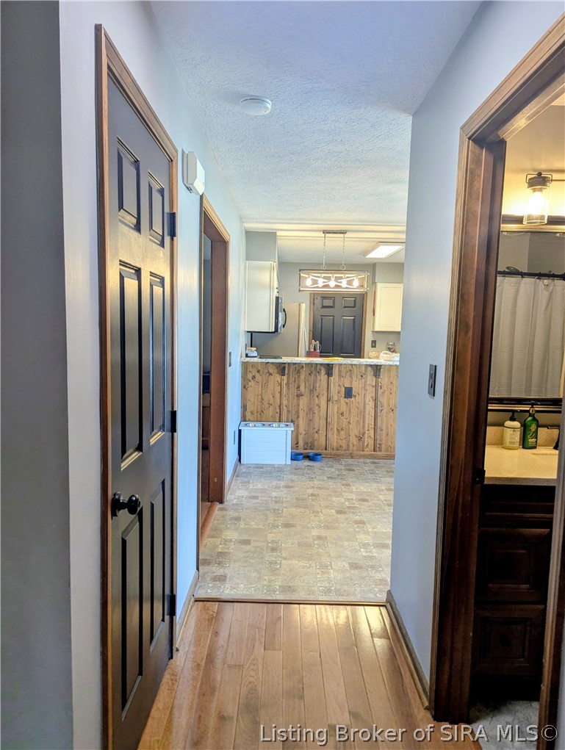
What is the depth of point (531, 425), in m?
2.270
